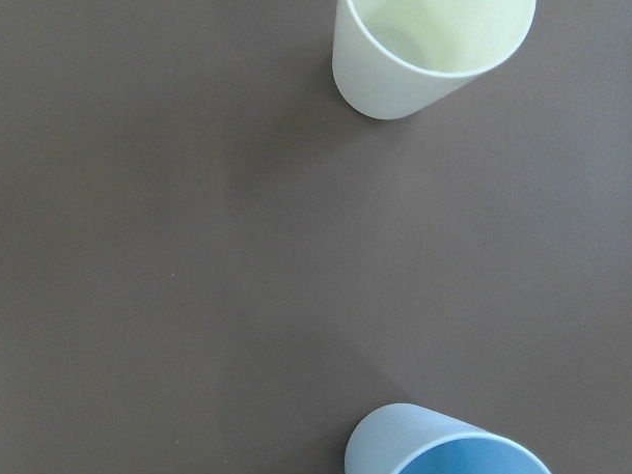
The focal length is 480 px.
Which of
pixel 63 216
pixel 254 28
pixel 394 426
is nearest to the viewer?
pixel 394 426

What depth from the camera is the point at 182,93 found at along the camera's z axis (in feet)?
0.81

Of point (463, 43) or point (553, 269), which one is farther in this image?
point (553, 269)

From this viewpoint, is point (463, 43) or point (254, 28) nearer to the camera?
point (463, 43)

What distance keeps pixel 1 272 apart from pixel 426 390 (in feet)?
0.72

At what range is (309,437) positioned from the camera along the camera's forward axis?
241mm

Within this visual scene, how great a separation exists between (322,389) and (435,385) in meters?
0.06

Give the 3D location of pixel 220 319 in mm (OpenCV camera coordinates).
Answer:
(-48, 42, 241)

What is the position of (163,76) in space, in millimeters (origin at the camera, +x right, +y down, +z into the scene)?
(-78, -82, 247)

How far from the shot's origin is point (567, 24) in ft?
0.92

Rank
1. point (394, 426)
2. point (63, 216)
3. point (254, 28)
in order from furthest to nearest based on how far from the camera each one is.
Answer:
point (254, 28), point (63, 216), point (394, 426)

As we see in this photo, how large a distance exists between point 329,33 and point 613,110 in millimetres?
170

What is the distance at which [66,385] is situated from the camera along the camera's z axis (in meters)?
0.23

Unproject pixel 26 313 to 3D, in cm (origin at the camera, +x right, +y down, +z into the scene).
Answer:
(-13.8, 3.7, 22.9)

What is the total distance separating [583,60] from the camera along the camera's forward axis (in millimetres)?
281

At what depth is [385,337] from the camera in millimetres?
251

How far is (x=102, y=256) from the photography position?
0.773ft

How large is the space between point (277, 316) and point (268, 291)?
1.4cm

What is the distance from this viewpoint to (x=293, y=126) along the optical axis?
0.834 feet

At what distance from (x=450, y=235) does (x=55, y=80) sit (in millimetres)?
218

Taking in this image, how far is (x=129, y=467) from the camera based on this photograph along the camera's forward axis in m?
0.23

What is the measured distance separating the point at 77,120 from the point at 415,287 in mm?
192
